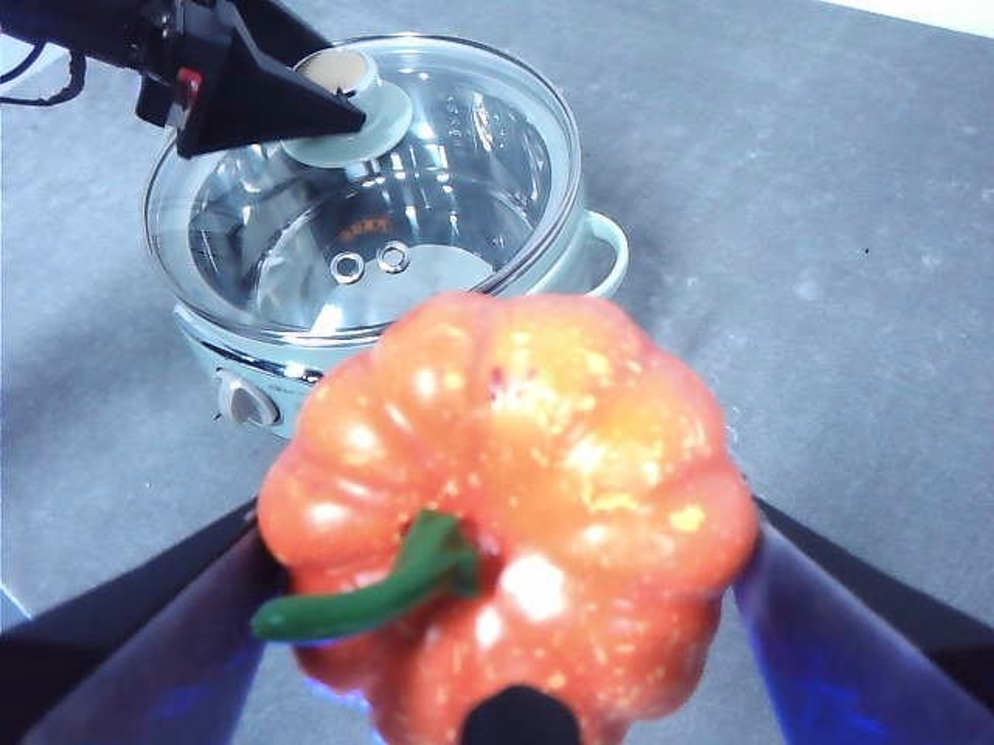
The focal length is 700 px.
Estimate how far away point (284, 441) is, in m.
0.456
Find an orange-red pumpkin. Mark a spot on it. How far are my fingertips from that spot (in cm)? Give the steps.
Where the fingertips would meet: at (509, 505), depth ≈ 13.4 cm
Orange-red pumpkin: at (513, 514), depth ≈ 9.8 cm
Forward = object depth - fingertip depth = 9.8 - 13.4 = -3.6 cm
Right of the fingertips ≈ 0.1 cm
Down from the fingertips ≈ -0.6 cm
Distance = √(forward² + right² + down²) = √((-3.6)² + 0.1² + (-0.6)²) = 3.7 cm
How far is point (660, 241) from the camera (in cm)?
52.1
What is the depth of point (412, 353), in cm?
10.4
